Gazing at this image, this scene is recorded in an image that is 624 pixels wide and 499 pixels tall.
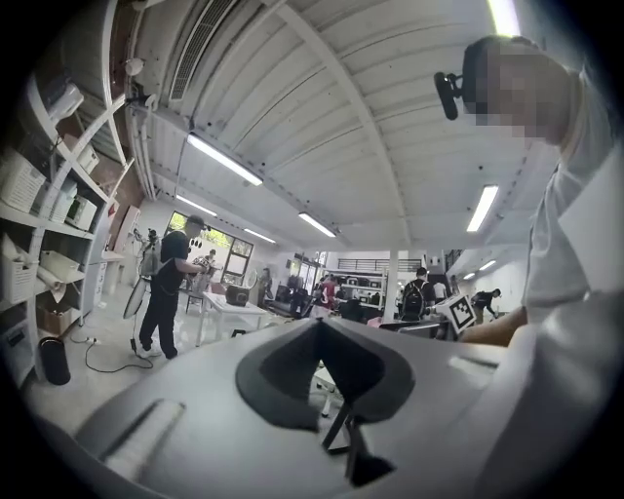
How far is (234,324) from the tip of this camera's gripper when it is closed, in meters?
1.866

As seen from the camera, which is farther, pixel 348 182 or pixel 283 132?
pixel 348 182

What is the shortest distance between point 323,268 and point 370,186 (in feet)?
9.144

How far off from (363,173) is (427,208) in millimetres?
1439

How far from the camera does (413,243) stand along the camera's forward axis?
3.585m

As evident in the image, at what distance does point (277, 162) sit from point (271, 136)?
0.459 metres

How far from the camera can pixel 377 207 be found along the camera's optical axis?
8.871 feet

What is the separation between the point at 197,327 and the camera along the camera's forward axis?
204.6cm

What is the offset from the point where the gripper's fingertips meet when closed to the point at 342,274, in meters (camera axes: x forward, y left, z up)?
(4.105, -0.796, -0.695)

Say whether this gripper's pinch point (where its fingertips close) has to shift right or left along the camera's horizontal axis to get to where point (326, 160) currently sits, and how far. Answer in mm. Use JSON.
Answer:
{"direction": "right", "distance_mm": 148}

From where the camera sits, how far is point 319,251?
14.835ft

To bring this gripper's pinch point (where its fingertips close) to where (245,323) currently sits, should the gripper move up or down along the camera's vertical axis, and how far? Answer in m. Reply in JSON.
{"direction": "down", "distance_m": 0.884}

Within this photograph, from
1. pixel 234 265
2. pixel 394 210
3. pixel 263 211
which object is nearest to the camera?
pixel 394 210

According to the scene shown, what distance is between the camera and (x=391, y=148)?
1.479 meters

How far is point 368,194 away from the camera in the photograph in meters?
2.421

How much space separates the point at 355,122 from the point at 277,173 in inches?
59.57

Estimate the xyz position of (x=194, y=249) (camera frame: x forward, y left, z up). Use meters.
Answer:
(4.336, 4.250, -0.041)

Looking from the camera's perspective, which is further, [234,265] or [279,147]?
[234,265]

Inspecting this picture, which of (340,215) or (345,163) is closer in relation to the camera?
(345,163)

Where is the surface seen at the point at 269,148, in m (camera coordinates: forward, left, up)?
(1.830, 0.657, 1.448)

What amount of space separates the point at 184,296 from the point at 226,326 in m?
3.423

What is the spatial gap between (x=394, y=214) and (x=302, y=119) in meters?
2.428

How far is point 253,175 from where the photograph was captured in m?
1.905

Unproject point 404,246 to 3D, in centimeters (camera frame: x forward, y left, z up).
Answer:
(373.8, -247.7, 7.7)

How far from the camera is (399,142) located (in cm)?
137.3

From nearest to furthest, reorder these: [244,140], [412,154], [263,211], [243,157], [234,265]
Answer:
1. [412,154]
2. [244,140]
3. [243,157]
4. [263,211]
5. [234,265]

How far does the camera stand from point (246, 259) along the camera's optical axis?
468.5 cm
